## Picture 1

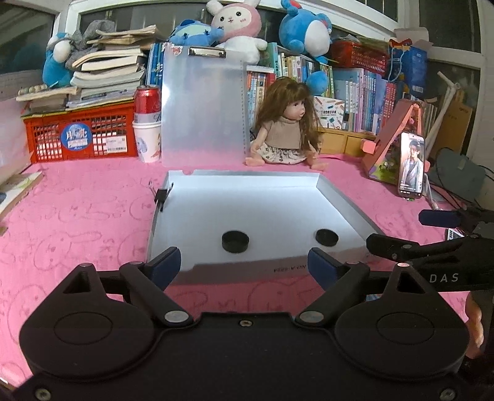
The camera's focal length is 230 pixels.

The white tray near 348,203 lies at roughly 36 cm from the camera.
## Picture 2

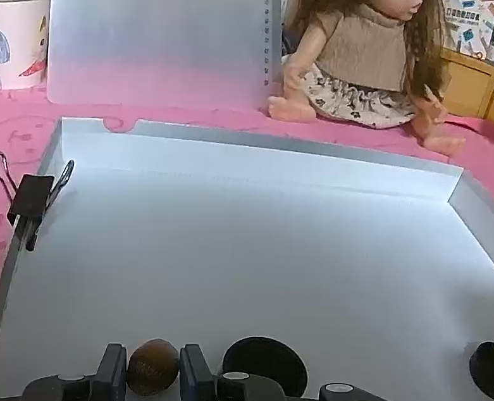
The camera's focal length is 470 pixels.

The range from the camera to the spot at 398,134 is 49 cm.
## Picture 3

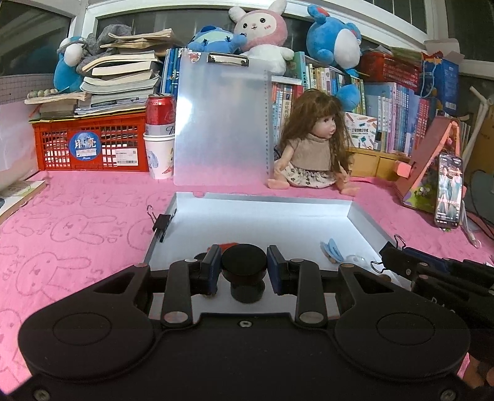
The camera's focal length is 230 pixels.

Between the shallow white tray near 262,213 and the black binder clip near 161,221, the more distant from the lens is the shallow white tray.
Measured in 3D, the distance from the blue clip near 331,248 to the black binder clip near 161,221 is 22 cm.
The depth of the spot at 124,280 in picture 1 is 8 cm.
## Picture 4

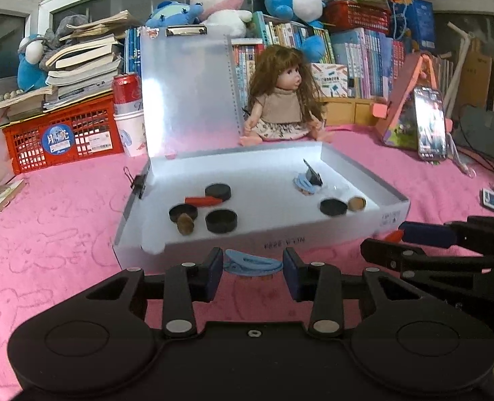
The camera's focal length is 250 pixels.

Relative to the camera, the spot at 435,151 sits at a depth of 42 cm.
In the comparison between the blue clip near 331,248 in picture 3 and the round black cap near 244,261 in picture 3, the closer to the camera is the round black cap.
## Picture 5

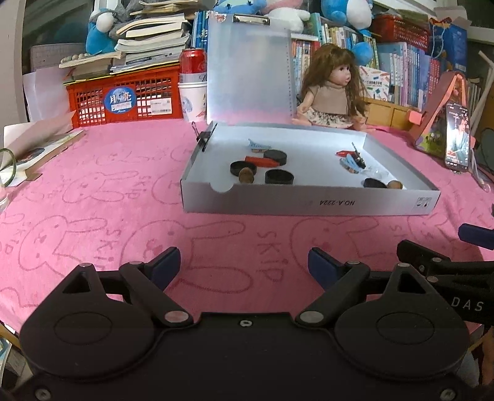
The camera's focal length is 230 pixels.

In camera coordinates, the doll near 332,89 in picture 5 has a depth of 51 cm.
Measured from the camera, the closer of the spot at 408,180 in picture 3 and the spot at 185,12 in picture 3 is the spot at 408,180 in picture 3.
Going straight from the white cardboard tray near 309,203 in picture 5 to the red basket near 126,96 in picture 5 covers 58 cm.
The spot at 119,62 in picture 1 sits 43 cm from the camera.
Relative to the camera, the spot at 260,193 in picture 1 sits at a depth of 42 cm.
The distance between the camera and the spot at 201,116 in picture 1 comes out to 54 cm.
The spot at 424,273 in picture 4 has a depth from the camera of 10 cm.
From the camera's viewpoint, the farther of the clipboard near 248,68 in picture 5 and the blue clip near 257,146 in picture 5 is the clipboard.
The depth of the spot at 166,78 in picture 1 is 49 cm.
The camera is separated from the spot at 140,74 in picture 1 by 46 cm.
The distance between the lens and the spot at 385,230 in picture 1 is 35 cm.
